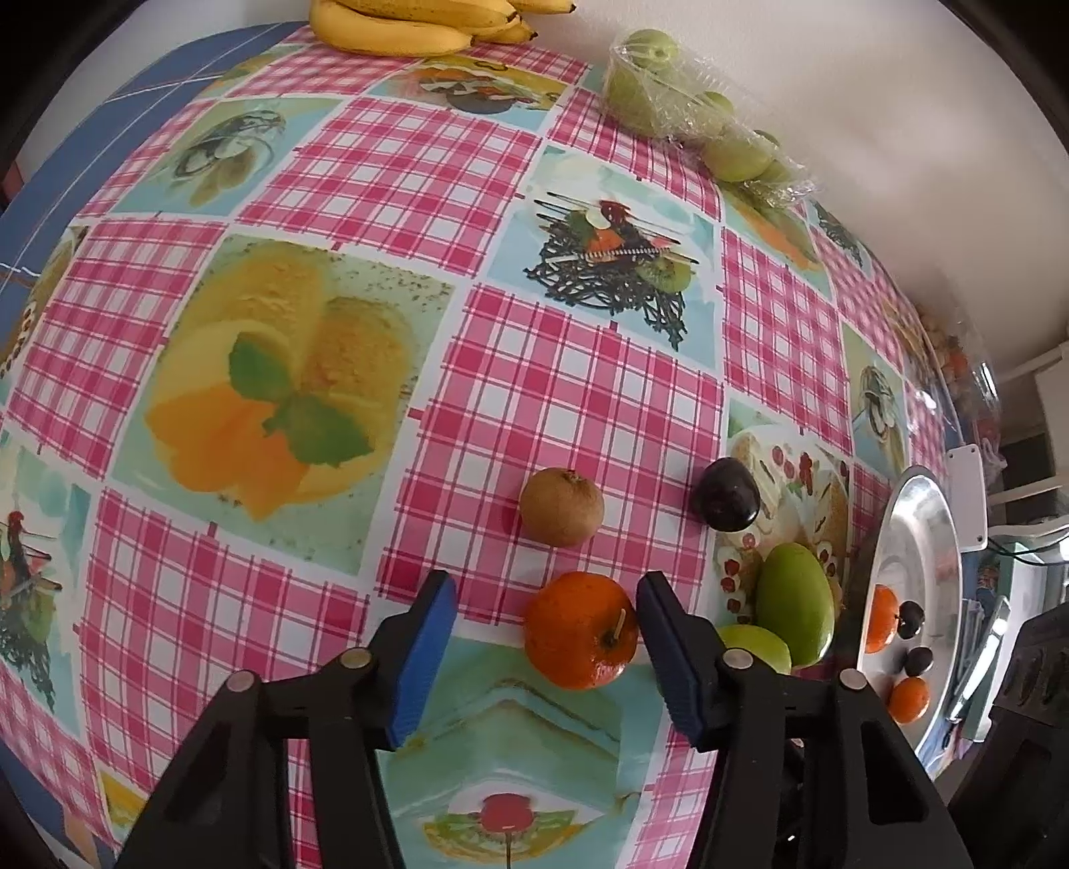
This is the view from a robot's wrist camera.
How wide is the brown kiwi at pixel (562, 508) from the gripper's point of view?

Roughly 0.026 meters.

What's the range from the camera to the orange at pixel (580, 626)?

The depth is 0.110 meters.

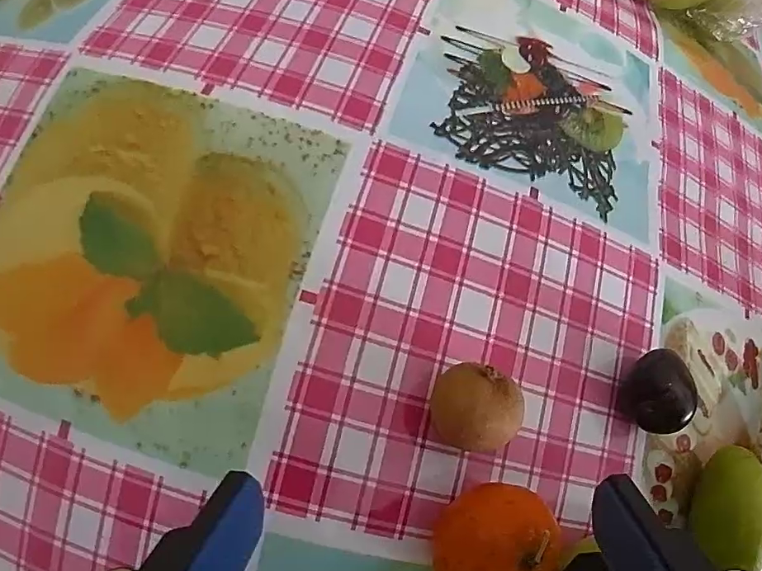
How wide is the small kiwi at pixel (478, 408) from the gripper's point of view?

Roughly 0.026 meters.

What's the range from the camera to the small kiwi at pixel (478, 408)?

The depth is 0.135 meters.

